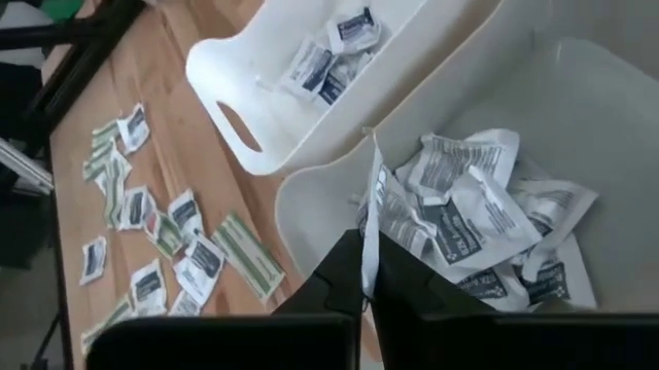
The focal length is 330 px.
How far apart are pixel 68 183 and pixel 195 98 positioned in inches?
11.12

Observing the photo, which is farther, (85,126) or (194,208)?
(85,126)

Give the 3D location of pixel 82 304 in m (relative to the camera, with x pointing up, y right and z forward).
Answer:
(-0.147, -0.309, 0.402)

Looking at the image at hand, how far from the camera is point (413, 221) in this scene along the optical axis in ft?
0.639

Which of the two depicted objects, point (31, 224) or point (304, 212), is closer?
point (304, 212)

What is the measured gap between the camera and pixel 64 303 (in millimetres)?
425

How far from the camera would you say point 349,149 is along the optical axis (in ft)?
0.607

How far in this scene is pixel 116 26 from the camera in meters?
0.476

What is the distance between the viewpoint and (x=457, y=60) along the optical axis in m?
0.165

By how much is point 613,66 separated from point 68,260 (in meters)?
0.595

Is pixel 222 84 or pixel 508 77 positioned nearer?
pixel 508 77

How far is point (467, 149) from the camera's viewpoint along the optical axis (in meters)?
0.187

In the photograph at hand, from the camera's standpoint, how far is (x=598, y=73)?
17.8 centimetres

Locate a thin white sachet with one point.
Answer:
[368, 222]

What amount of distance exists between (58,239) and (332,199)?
1.575 ft

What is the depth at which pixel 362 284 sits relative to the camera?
73mm

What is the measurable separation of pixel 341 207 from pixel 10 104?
0.634 m

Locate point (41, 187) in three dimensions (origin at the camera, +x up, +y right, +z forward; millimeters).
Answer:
(-4, -458, 512)
